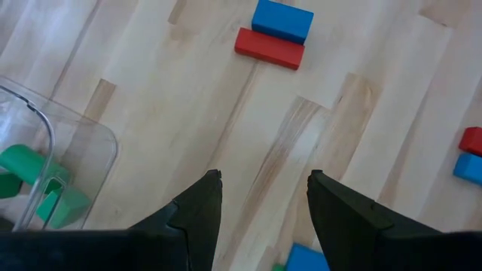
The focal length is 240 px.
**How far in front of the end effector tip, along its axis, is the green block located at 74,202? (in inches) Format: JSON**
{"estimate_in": 5.1}

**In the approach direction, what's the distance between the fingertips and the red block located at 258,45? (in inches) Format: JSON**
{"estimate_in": 7.5}

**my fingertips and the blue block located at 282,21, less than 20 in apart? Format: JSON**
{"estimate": true}

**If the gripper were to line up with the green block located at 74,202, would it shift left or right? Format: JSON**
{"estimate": "left"}

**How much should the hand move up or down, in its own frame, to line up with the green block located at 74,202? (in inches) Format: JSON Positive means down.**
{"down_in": 4.0}

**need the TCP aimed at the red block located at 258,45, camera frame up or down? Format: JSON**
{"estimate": "up"}

